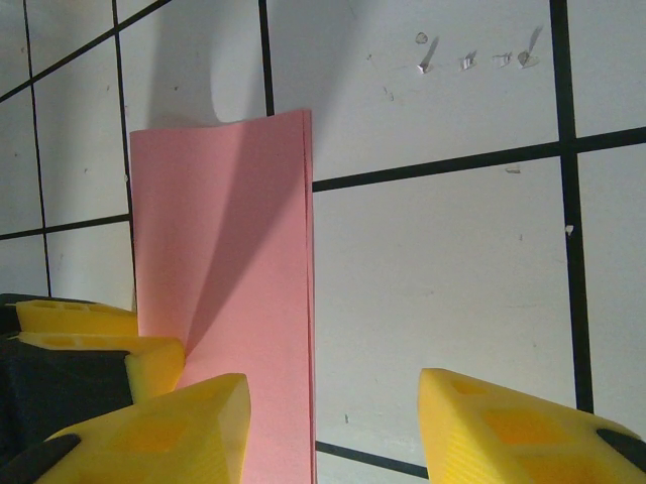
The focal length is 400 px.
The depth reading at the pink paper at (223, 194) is seventeen centimetres.
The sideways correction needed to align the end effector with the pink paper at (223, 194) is five centimetres left.
